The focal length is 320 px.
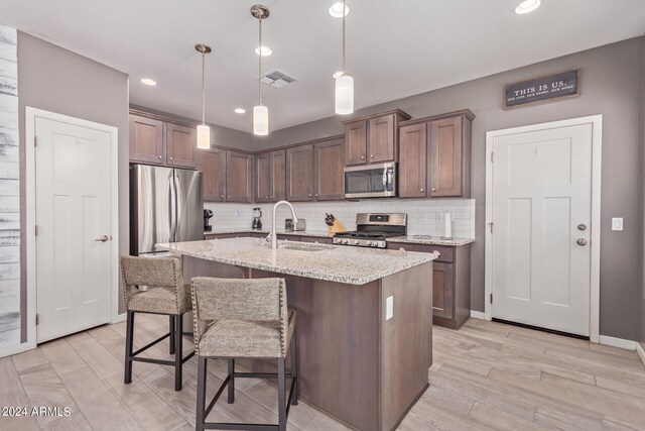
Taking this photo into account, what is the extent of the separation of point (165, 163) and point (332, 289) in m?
3.60

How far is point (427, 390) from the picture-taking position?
217 cm

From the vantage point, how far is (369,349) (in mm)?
1663

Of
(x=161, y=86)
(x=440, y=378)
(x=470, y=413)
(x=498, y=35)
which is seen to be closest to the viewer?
(x=470, y=413)

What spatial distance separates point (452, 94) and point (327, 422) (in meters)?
3.67

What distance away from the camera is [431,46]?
2934 millimetres

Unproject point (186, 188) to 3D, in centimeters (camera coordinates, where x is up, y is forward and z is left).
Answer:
(37, 433, 185)

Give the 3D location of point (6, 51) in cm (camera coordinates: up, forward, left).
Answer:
(136, 264, 263)

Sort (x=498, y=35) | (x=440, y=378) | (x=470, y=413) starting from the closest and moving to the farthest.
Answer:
(x=470, y=413), (x=440, y=378), (x=498, y=35)

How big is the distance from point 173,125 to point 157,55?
59.6 inches

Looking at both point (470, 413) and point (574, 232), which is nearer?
point (470, 413)

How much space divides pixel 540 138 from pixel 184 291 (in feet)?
11.8

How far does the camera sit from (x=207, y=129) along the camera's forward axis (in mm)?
2713

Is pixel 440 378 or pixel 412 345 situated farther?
pixel 440 378

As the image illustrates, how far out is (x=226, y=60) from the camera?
10.5 feet

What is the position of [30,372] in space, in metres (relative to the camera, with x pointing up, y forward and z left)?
(-1.17, 2.37, 2.18)

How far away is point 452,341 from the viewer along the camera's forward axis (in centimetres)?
300

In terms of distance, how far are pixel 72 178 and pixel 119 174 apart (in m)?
0.45

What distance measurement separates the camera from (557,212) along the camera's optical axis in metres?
3.15

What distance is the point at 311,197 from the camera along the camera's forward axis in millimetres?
4996

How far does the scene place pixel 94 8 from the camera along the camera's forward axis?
7.82 ft

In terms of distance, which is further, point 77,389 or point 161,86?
point 161,86

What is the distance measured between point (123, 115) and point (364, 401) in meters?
3.67
